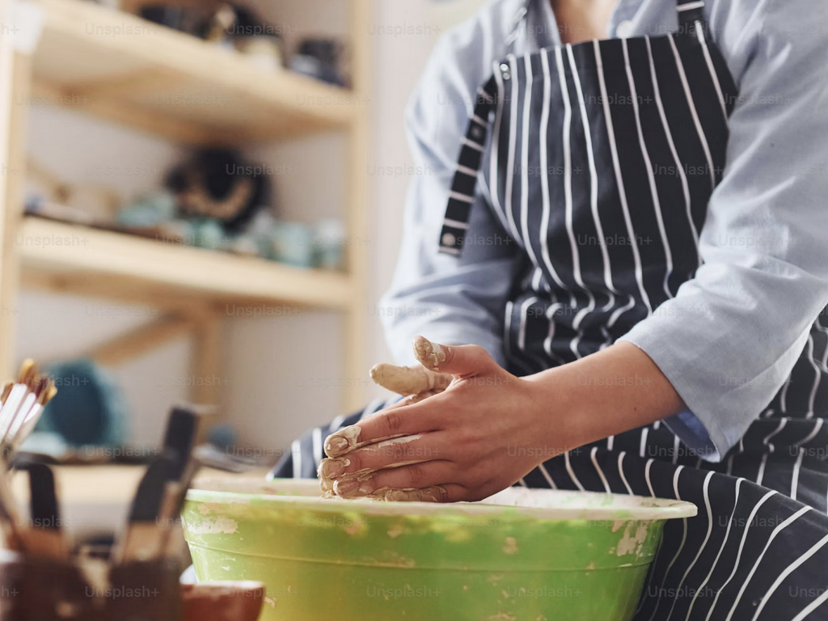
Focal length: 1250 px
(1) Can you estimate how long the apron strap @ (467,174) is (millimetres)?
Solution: About 182mm, I think.
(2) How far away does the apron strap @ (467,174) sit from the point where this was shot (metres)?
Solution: The depth is 1.245m.
